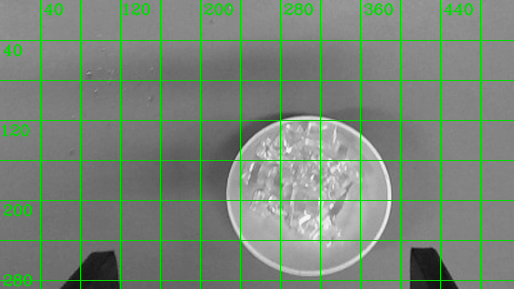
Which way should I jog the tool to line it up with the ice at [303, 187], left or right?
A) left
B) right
B
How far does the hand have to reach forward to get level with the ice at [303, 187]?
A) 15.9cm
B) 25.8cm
B
